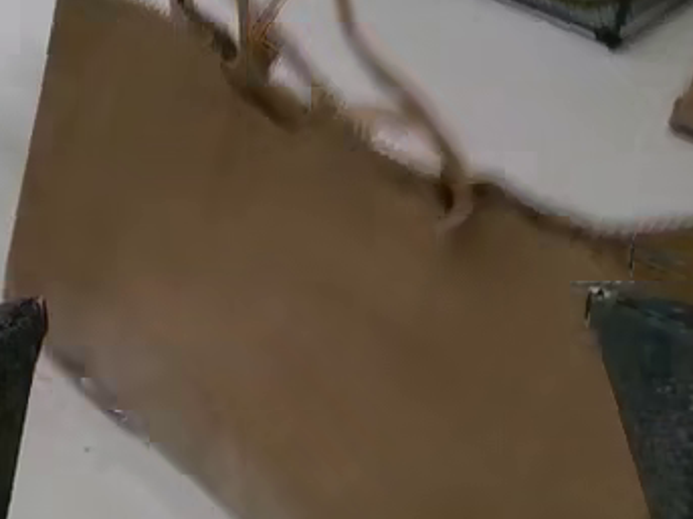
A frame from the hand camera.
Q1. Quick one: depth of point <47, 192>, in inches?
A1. 9.3 inches

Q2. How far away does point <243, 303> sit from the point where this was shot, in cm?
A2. 20.4 centimetres

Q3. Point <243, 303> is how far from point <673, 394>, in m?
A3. 0.130 metres

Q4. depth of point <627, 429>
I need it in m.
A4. 0.100 metres

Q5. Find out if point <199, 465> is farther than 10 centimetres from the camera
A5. yes

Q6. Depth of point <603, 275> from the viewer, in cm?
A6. 14.1 centimetres

